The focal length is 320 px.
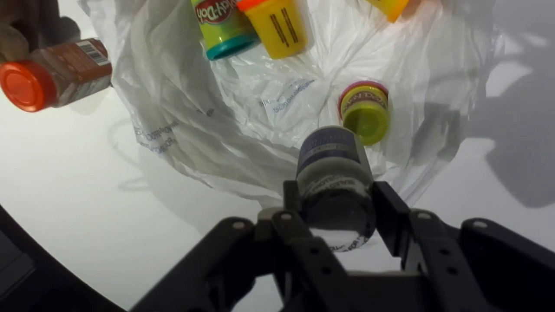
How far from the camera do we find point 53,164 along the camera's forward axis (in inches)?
18.14

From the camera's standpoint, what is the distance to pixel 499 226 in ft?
0.39

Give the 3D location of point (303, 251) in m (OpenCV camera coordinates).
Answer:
(0.007, 0.028, 0.097)

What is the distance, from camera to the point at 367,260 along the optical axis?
42.8 centimetres

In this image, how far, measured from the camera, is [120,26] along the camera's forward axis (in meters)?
0.23

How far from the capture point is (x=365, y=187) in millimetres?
161

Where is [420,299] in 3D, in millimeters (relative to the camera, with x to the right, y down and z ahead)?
(38, 38, 87)

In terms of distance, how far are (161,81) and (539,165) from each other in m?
0.38

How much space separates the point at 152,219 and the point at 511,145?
0.46 m

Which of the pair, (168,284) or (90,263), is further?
(90,263)

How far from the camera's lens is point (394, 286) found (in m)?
0.09

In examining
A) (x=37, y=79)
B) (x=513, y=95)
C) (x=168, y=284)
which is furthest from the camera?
(x=513, y=95)

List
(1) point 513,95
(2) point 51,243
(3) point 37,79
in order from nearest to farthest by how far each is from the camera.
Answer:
1. (3) point 37,79
2. (1) point 513,95
3. (2) point 51,243

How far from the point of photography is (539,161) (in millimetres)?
317

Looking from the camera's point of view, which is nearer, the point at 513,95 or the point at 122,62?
the point at 122,62

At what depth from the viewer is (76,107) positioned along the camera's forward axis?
15.78 inches

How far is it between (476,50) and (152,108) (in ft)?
0.85

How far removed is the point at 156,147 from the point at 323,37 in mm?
181

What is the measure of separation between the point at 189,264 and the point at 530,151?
0.35 meters

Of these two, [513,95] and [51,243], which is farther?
[51,243]

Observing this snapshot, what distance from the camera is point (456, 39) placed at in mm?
238

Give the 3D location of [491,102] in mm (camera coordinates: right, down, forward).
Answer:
(200, -52, 300)

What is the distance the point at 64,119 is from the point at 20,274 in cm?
195.3
